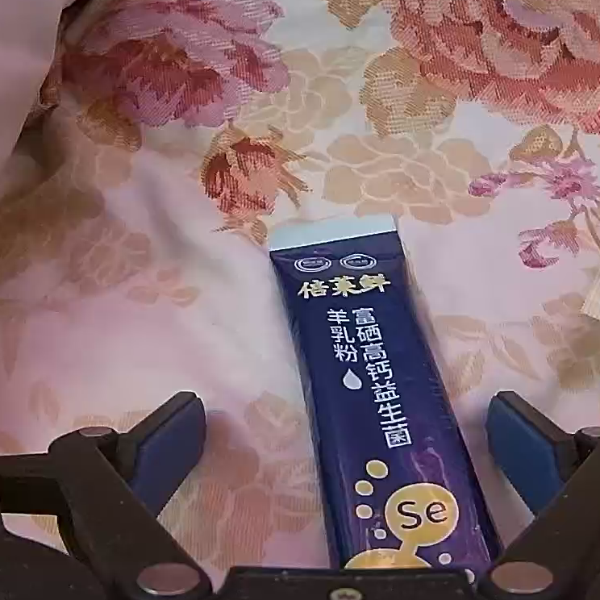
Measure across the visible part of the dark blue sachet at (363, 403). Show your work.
Physical size ≈ 3.5 cm
Endpoints: (310, 415), (444, 387)
Size in pixels = √((444 − 310)² + (415 − 387)²) = 137 px
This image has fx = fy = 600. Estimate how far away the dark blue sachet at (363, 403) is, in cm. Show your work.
Distance from the camera = focal length × physical size / size in pixels = 600 × 3.5 / 137 = 15.3 cm
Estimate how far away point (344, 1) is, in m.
0.251
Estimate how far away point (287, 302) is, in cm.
17.6
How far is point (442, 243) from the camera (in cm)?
20.6
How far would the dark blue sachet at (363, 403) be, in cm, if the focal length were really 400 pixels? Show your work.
Distance from the camera = focal length × physical size / size in pixels = 400 × 3.5 / 137 = 10.2 cm
